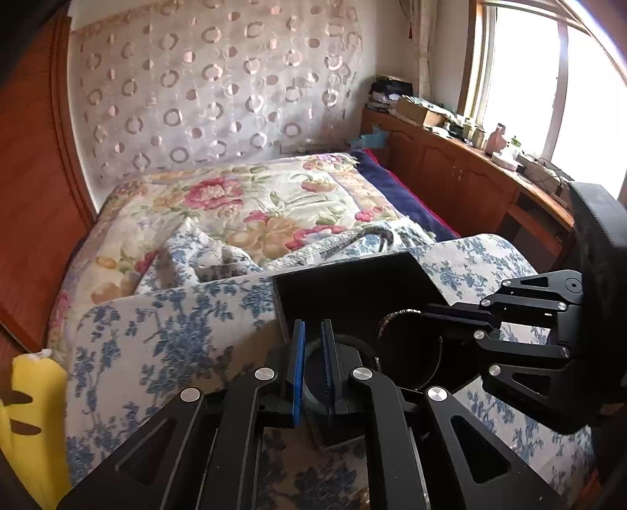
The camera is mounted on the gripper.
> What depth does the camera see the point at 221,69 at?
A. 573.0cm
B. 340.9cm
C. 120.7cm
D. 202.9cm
C.
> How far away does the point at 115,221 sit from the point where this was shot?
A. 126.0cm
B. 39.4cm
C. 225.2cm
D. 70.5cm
D.
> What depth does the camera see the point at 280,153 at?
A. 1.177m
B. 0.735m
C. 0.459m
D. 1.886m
D.
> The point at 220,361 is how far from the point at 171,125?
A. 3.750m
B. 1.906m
B.
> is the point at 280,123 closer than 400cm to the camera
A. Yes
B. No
A.
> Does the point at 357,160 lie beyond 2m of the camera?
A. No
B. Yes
A.
